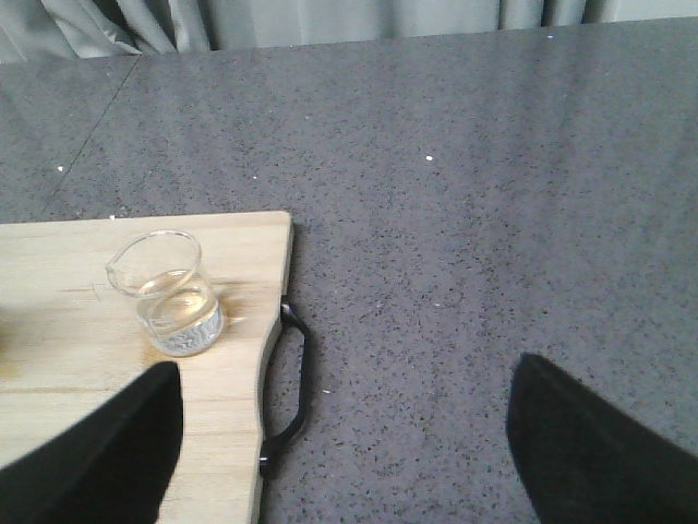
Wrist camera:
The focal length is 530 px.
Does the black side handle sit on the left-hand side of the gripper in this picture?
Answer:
yes
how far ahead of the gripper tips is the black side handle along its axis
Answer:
12.6 cm
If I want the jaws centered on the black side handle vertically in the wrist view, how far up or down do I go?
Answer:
12.2 cm down
